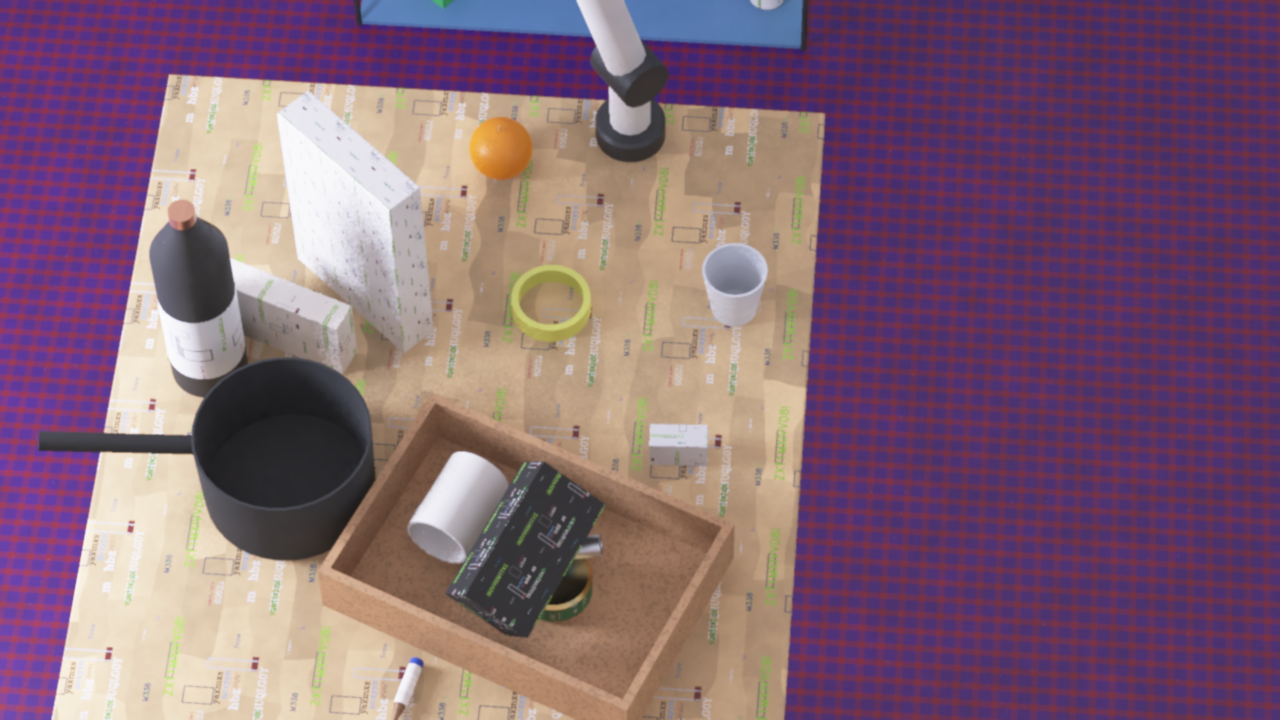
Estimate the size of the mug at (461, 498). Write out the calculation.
Actual size: about 12.4 cm
Edges: (429, 553), (484, 460)
Size in pixels = sqrt((484 - 429)^2 + (553 - 460)^2) = 108 px
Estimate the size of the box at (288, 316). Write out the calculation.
Actual size: about 14.5 cm
Edges: (237, 296), (355, 343)
Size in pixels = sqrt((355 - 237)^2 + (343 - 296)^2) = 127 px
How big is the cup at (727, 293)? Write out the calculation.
Actual size: about 9.2 cm
Edges: (719, 321), (742, 244)
Size in pixels = sqrt((742 - 719)^2 + (321 - 244)^2) = 80 px
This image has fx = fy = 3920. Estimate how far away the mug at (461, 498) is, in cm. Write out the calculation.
Depth = focal length * actual size / size in pixels = 3920 * 12.4 / 108 = 450.1 cm
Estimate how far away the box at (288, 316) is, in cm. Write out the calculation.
Depth = focal length * actual size / size in pixels = 3920 * 14.5 / 127 = 447.6 cm
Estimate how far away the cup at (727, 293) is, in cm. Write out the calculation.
Depth = focal length * actual size / size in pixels = 3920 * 9.2 / 80 = 450.8 cm
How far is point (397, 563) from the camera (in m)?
4.369
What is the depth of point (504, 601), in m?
4.219
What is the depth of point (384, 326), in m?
4.518
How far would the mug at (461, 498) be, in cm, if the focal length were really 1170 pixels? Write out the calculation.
Depth = focal length * actual size / size in pixels = 1170 * 12.4 / 108 = 134.3 cm
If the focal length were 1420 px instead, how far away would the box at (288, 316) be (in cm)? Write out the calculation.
Depth = focal length * actual size / size in pixels = 1420 * 14.5 / 127 = 162.1 cm
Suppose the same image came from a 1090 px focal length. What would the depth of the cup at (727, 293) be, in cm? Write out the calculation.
Depth = focal length * actual size / size in pixels = 1090 * 9.2 / 80 = 125.3 cm
